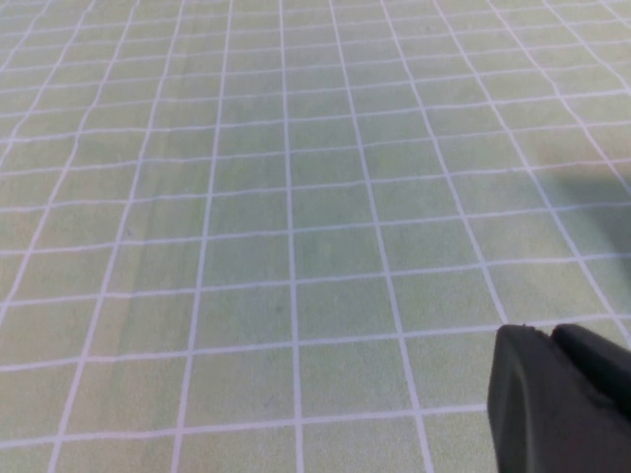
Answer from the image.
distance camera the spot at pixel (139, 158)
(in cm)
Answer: 40.8 cm
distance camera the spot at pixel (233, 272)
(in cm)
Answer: 32.1 cm
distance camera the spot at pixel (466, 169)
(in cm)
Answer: 37.4 cm
